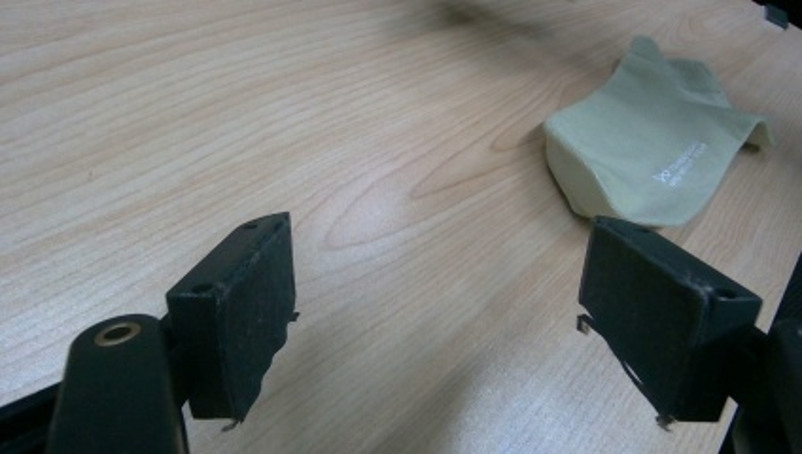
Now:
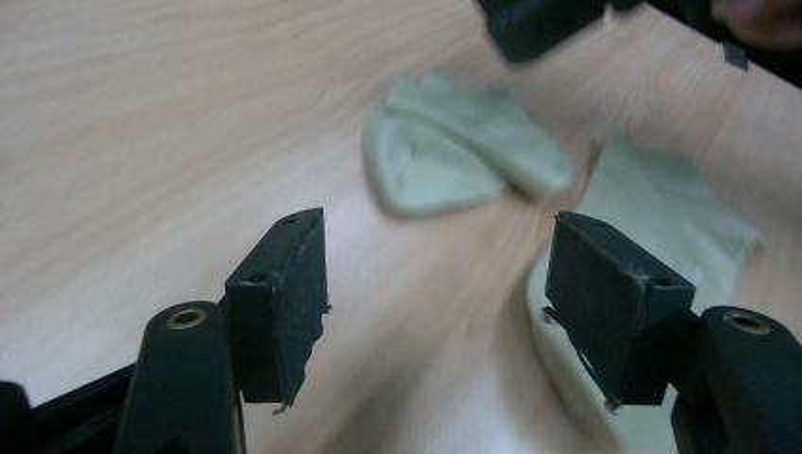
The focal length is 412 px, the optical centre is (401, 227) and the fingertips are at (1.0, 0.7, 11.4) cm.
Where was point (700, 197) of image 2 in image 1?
[716, 101]
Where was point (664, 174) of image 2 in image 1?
[682, 76]
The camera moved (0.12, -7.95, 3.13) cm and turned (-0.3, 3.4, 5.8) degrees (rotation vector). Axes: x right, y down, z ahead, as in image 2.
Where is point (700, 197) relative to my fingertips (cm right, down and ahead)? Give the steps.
Match in image 1: (716, 101)
Lens distortion: small
With the camera's turn undone = (716, 101) rotated by (0.3, -3.4, -5.8) degrees = (666, 75)
Disparity in y = 75 − 197 = -122 px
Pixels from centre = 75 − 227 = -152 px
Depth = (focal length × move down − pixels from centre × move ahead) ÷ disparity = (412 × (-7.95) − (-152) × 3.13) ÷ (-122) = (-3275.4 − (-475.76)) ÷ (-122) = -2799.64 ÷ (-122) = 22.9 cm
Right of the camera ≈ 16.8 cm
Down from the camera ≈ -1.7 cm
From the fingertips = (right, down, depth) − fingertips = (16.8, -1.7, 22.9) − (1.0, 0.7, 11.4) = (15.8, -2.4, 11.5) cm
Would closing now pinch that exact spot? no
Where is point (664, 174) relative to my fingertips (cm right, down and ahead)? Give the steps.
Match in image 1: (682, 76)
Lens distortion: small
With the camera's turn undone = (682, 76) rotated by (0.3, -3.4, -5.8) degrees = (632, 54)
Disparity in y = 54 − 174 = -120 px
Pixels from centre = 54 − 227 = -173 px
Depth = (focal length × move down − pixels from centre × move ahead) ÷ disparity = (412 × (-7.95) − (-173) × 3.13) ÷ (-120) = (-3275.4 − (-541.49)) ÷ (-120) = -2733.91 ÷ (-120) = 22.8 cm
Right of the camera = (x − centre x) × depth ÷ focal length = (664 − 401) × 22.8 ÷ 412 = 14.6 cm
Down from the camera = (y − centre y) × depth ÷ focal length = (174 − 227) × 22.8 ÷ 412 = -2.9 cm
From the fingertips = (right, down, depth) − fingertips = (14.6, -2.9, 22.8) − (1.0, 0.7, 11.4) = (13.6, -3.6, 11.4) cm
Would closing now pinch that exact spot? no
